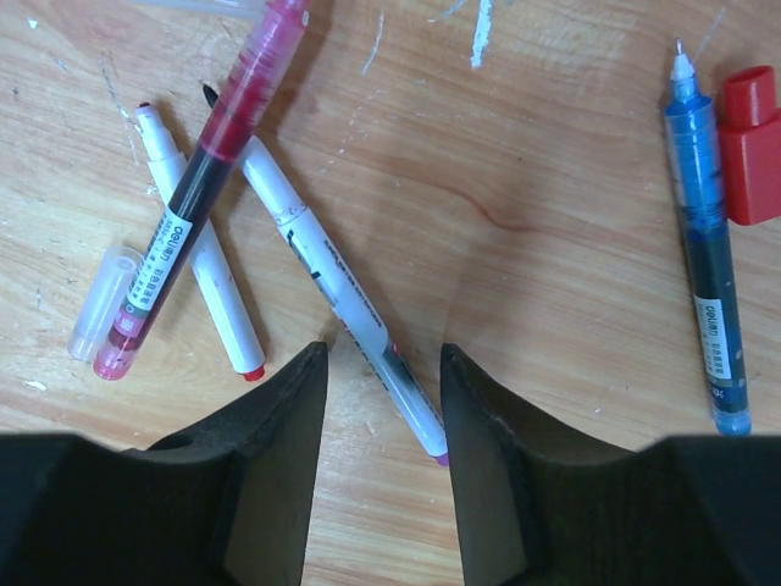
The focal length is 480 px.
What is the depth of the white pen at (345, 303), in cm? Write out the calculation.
True span ≈ 1.0 cm
Edges: (333, 312), (363, 292)
Span in pixels = √((363 − 333)² + (312 − 292)²) = 36 px
Distance from the camera = focal length × true span ÷ span in pixels = 480 × 1.0 ÷ 36 = 13.3 cm
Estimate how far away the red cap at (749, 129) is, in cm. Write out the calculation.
True span ≈ 3.4 cm
Edges: (749, 68), (749, 224)
Span in pixels = 224 − 68 = 156 px
Distance from the camera = focal length × true span ÷ span in pixels = 480 × 3.4 ÷ 156 = 10.5 cm
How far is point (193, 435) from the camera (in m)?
0.079
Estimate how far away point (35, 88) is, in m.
0.117
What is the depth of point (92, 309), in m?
0.138
